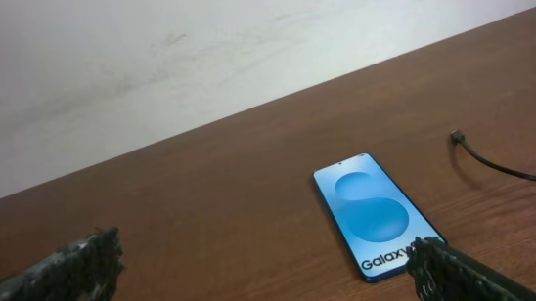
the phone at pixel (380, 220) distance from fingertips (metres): 0.23
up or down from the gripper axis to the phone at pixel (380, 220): down
